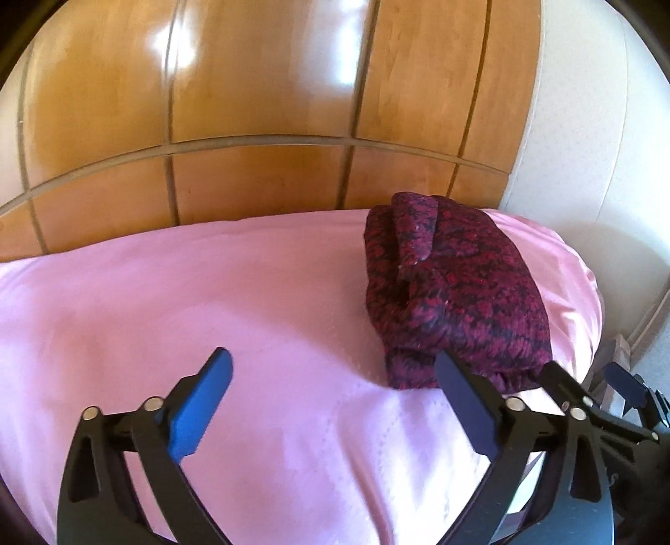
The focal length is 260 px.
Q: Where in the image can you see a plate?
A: This photo doesn't show any plate.
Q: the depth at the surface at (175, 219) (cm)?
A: The camera is 46.4 cm from the surface at (175, 219).
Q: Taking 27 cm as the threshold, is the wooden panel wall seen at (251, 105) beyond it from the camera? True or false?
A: True.
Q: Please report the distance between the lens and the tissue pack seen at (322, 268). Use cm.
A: I can't find the tissue pack in this picture.
